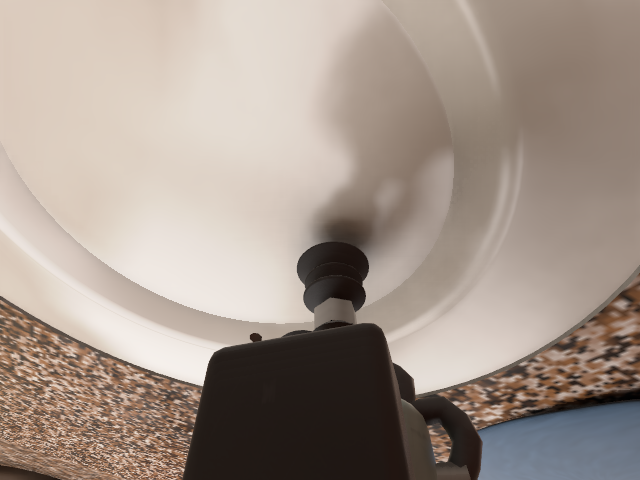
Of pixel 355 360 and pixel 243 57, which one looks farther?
pixel 243 57

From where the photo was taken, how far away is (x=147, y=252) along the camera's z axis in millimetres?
163

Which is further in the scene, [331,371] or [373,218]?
[373,218]

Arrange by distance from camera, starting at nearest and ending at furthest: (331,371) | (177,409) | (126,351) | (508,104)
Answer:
(331,371) < (508,104) < (126,351) < (177,409)

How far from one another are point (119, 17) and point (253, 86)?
3.7cm

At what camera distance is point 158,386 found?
26.9cm

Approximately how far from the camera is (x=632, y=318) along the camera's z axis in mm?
152

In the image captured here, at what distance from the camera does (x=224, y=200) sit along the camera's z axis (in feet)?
0.45

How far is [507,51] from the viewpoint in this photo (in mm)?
82

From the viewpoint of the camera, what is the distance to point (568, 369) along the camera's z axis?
0.18 meters

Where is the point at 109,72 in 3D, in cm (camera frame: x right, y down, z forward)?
(-5.9, -4.7, 11.0)

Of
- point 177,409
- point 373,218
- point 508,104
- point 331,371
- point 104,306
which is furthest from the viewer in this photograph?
point 177,409

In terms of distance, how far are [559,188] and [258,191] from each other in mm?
88

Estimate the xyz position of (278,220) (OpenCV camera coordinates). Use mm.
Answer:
(-15, -7, 139)

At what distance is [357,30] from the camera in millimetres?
93

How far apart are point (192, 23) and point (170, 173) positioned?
0.05 m

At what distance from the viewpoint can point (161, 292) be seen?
7.12 inches

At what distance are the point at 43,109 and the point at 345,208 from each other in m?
0.10

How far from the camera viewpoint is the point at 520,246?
117 millimetres

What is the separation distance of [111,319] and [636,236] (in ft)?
0.67

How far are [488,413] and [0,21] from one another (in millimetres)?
268

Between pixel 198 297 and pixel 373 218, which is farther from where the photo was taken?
pixel 198 297

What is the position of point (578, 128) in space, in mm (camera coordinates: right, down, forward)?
(60, -26, 90)
